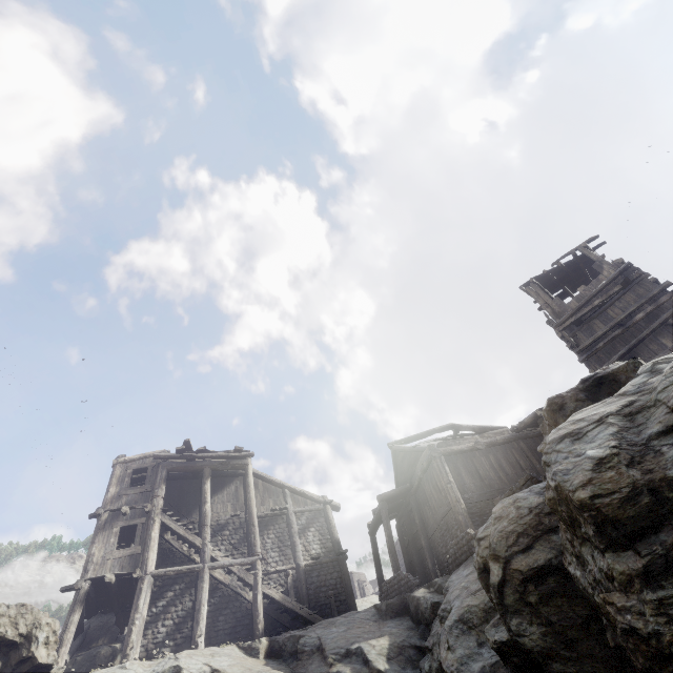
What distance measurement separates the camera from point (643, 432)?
3.69m

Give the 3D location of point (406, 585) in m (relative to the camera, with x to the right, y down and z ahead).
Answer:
(2.82, 10.02, 13.56)

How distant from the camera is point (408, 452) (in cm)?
2069

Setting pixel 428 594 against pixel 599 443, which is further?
pixel 428 594

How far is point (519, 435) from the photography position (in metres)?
18.4

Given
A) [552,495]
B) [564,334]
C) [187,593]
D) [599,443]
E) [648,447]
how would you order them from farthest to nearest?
[187,593]
[564,334]
[552,495]
[599,443]
[648,447]

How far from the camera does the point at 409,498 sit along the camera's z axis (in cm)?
2033

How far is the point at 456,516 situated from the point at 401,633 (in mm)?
5078

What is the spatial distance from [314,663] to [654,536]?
1318 centimetres

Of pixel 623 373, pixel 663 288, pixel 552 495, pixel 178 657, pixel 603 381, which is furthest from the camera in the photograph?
pixel 663 288

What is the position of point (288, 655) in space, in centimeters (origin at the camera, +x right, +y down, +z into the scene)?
(-178, 1184, 1248)

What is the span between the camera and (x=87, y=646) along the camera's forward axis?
45.3ft

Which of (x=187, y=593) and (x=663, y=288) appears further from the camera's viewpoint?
(x=187, y=593)

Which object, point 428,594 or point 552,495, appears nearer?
point 552,495

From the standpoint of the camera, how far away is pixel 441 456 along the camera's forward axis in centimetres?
1706

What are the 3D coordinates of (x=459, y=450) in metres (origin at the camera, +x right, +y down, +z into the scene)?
(6.39, 5.95, 17.55)

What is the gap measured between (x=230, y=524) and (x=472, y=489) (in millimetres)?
13136

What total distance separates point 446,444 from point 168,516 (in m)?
14.4

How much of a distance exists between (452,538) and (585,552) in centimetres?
1411

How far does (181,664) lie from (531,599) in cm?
1078

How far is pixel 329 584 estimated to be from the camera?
1806cm

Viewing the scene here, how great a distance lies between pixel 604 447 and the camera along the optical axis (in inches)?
148

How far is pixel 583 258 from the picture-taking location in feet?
49.8
